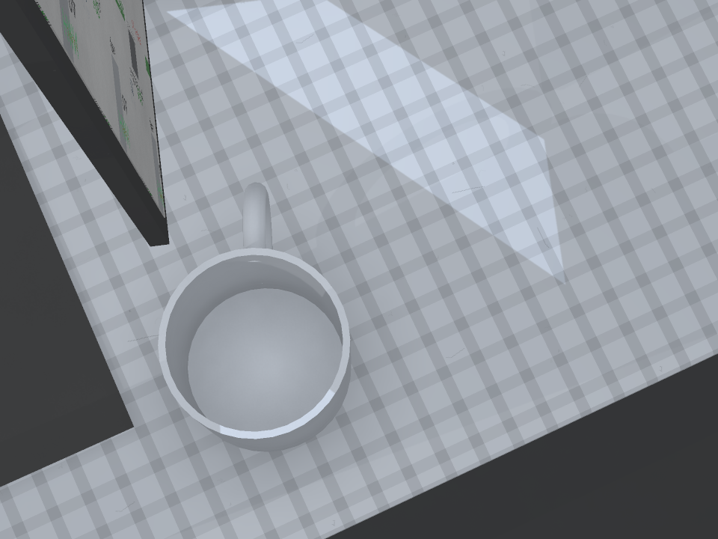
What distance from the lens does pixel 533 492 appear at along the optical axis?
4.911 feet

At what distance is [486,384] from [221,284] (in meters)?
0.137

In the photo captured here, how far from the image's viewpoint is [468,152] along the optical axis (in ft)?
2.584

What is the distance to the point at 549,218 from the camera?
0.782 metres

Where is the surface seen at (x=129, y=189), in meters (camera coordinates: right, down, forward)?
(-0.080, -0.028, 0.566)

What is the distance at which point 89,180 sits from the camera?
78.5 cm

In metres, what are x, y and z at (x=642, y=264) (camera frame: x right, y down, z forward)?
(0.135, -0.002, 0.778)

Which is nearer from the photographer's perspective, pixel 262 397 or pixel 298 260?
pixel 298 260

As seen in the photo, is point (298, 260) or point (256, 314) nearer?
point (298, 260)

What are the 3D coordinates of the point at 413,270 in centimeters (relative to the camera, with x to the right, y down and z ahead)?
(2.6, 0.1, 77.8)

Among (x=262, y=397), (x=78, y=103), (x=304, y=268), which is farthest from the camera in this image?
(x=262, y=397)

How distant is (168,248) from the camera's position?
78.0 cm

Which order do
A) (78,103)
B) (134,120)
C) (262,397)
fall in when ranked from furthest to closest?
(262,397)
(134,120)
(78,103)

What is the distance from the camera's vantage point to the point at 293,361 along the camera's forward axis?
2.515ft

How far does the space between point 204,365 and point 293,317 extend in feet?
0.156

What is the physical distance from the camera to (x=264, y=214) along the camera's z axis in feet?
2.303

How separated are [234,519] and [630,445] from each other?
0.808 m

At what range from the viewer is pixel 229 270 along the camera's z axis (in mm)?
708

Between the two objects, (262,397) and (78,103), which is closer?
(78,103)

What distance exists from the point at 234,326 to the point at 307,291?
47 mm

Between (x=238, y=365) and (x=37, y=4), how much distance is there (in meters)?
0.383

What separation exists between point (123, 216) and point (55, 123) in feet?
0.187

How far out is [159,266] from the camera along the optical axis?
77.8 cm
